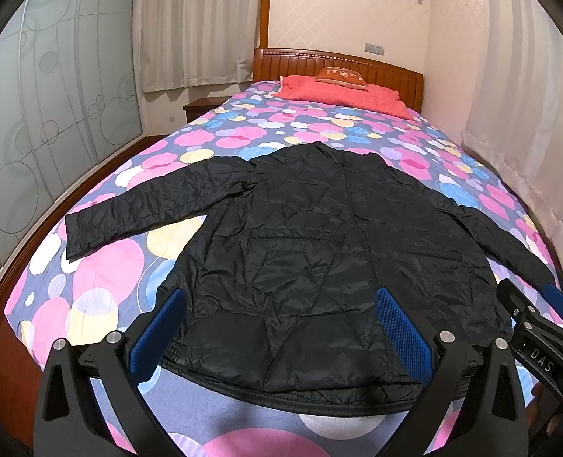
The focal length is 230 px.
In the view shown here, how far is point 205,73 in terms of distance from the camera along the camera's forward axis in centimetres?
160.1

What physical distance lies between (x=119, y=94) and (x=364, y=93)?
2232mm

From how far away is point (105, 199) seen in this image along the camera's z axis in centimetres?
41.6

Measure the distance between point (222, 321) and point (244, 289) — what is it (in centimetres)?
5.6

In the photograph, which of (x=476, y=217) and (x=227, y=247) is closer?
(x=227, y=247)

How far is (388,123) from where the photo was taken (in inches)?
40.40

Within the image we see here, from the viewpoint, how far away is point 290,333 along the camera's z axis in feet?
0.735

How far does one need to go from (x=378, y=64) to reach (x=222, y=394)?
2.115 metres

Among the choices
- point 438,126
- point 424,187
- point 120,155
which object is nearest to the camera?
point 424,187

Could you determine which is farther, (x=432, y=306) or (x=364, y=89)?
(x=364, y=89)

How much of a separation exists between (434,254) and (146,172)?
26.38 inches

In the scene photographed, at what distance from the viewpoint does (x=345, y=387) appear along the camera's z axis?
170 millimetres

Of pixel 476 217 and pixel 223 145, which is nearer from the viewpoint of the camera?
pixel 476 217

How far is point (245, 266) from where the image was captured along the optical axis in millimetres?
303

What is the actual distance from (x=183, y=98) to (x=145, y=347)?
2.405m

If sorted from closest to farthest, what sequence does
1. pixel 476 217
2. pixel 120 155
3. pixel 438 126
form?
pixel 476 217, pixel 438 126, pixel 120 155

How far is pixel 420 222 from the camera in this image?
0.399 metres

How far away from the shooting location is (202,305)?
0.250m

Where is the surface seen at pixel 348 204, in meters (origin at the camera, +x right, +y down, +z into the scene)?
(0.133, -0.048, 0.433)

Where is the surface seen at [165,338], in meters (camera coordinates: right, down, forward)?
(-0.049, 0.046, 0.079)

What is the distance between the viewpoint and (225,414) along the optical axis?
0.167m

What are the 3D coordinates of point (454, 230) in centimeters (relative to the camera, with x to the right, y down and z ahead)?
(36.6, 0.5, 38.0)

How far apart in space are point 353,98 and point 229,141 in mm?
1018
